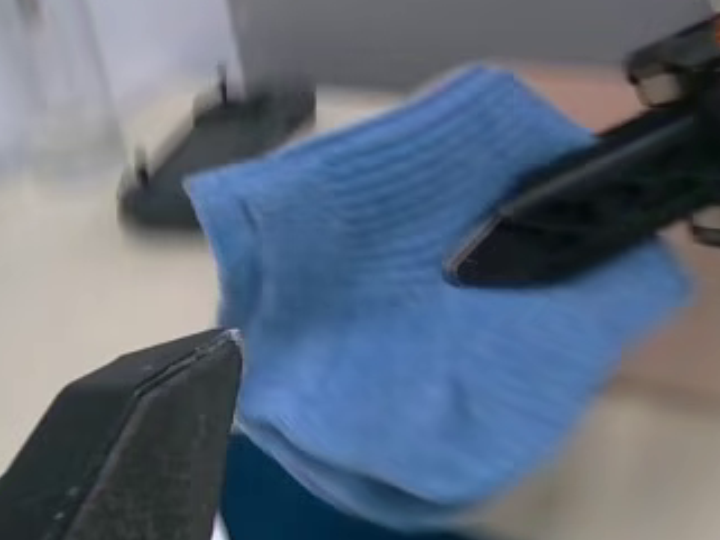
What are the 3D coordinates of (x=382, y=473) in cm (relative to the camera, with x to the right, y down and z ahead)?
(0.5, 4.2, 18.5)

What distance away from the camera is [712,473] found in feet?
1.15

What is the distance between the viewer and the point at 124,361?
0.09m

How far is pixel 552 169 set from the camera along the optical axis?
21.7 cm

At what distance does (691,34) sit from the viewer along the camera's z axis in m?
0.23

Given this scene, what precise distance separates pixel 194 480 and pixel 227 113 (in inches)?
24.35

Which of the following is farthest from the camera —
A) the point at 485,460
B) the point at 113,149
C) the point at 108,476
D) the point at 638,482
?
the point at 113,149

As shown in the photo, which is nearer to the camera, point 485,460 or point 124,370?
point 124,370

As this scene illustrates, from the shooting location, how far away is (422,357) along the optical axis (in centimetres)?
20.5

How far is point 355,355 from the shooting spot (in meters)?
0.20

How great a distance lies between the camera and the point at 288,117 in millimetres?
705

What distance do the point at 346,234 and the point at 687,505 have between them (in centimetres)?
21.3

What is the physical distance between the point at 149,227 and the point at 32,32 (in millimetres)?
189

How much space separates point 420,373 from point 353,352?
0.02 meters

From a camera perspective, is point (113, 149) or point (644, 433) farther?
point (113, 149)

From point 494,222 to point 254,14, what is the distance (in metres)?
0.80

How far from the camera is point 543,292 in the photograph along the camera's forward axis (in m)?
0.22

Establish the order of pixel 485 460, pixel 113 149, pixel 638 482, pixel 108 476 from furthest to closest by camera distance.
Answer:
pixel 113 149 → pixel 638 482 → pixel 485 460 → pixel 108 476

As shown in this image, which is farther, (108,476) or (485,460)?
(485,460)

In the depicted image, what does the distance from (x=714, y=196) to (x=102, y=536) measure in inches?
7.48

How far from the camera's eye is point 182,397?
0.08 meters

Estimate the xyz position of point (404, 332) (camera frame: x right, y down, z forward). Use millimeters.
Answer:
(11, 15, 208)

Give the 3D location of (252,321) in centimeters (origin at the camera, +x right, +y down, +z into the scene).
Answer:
(-2.3, 1.1, 20.0)
